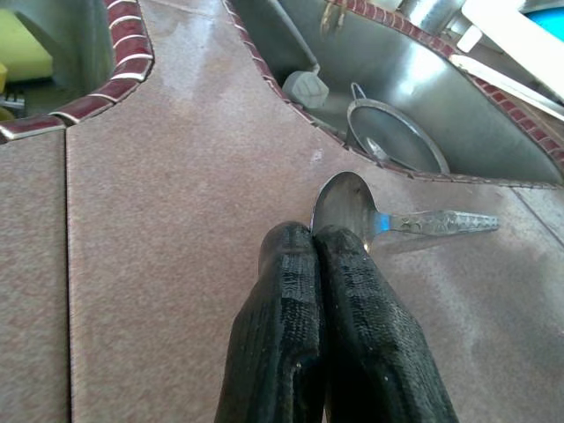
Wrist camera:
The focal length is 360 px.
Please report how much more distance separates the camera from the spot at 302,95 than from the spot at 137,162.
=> 38 cm
